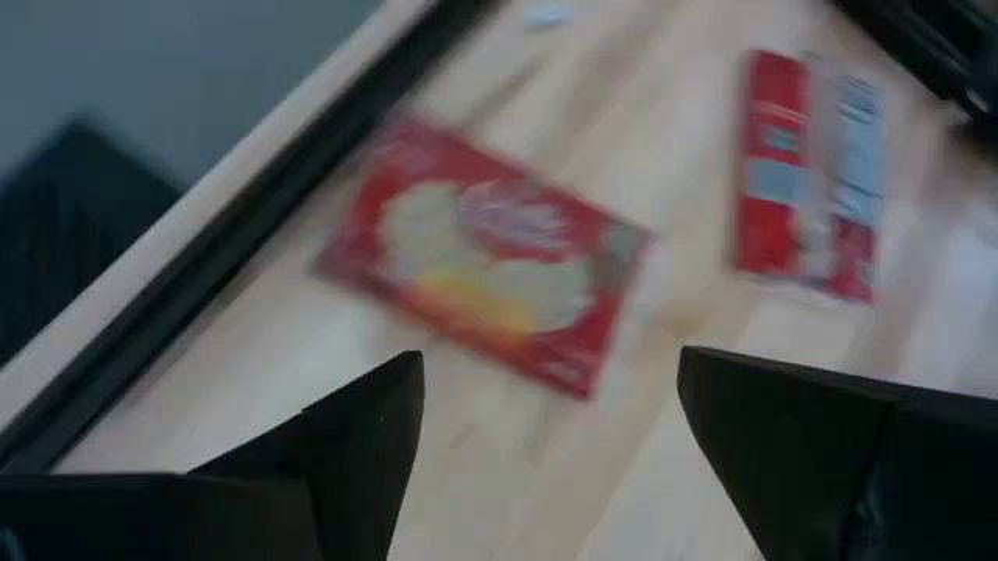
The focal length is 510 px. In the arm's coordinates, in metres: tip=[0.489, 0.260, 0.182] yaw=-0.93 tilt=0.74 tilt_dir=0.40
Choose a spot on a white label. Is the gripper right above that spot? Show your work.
White label: pixel (808, 172)
Going straight down, the gripper lands at: (454, 435)
Gap right in the image ≈ 0.243 m
Gap up in the image ≈ 0.180 m
Image right, in the arm's axes = (cos(yaw), sin(yaw)) = (cos(-0.93), sin(-0.93)) = (0.598, -0.802)
Image up, in the arm's axes = (-sin(yaw), cos(yaw)) = (0.802, 0.598)
Move = gap right · image right + gap up · image up = 0.243 · (0.598, -0.802) + 0.180 · (0.802, 0.598) = (0.290, -0.087) m
Goal = tip + move = (0.489, 0.260) + (0.290, -0.087) = (0.779, 0.173) m
Distance to move = √(0.290² + (-0.087)²) = 0.303 m
Lined up (within 0.02 m)? 0.303 ≥ 0.02, so no
